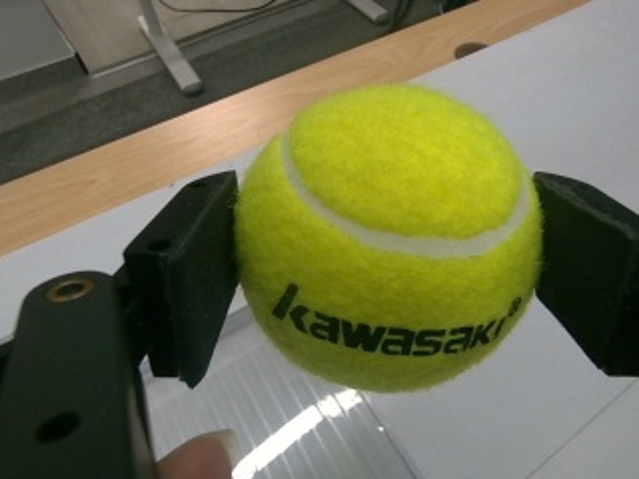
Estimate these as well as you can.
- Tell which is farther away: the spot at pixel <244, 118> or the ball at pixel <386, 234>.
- the spot at pixel <244, 118>
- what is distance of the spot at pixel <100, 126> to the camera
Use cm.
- 149.6 cm
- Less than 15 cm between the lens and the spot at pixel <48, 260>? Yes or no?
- no
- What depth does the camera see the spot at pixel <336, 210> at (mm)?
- 83 mm
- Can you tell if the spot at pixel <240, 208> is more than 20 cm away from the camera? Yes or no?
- no
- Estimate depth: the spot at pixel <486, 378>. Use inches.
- 9.7 in
